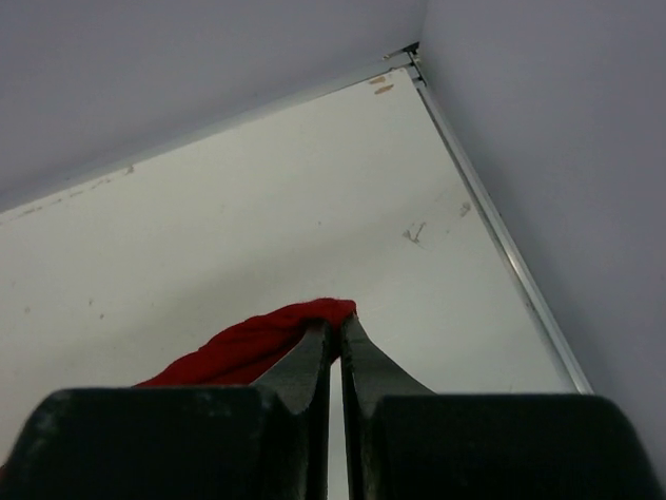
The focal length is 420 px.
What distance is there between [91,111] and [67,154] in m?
0.093

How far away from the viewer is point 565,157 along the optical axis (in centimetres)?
42.9

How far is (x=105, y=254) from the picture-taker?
0.588m

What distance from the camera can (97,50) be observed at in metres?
0.462

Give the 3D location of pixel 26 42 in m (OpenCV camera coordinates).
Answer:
(-0.311, -0.211, 0.427)

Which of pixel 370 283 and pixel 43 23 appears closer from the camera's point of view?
pixel 43 23

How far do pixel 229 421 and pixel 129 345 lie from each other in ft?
1.943

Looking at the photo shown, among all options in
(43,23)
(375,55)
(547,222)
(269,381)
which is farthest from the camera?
(375,55)

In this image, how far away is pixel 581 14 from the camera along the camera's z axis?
342mm

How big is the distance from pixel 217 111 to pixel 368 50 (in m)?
0.245

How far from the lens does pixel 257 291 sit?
21.99 inches

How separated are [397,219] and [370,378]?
1.644 ft

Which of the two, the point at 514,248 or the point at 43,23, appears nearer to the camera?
the point at 43,23

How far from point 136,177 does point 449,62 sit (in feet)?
1.591

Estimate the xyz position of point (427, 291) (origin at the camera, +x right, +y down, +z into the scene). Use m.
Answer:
(0.124, 0.055, 0.542)

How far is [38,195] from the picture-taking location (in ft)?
2.037

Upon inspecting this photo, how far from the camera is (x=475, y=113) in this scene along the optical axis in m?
0.569

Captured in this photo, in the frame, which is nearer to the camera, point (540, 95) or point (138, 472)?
point (138, 472)

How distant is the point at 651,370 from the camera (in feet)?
1.372

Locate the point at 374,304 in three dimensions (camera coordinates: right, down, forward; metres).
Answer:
(0.055, 0.071, 0.542)

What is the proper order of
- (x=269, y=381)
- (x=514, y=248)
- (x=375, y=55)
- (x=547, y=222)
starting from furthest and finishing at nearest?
(x=375, y=55) > (x=514, y=248) > (x=547, y=222) > (x=269, y=381)

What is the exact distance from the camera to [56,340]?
0.560m

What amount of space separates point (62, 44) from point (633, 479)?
1.856ft
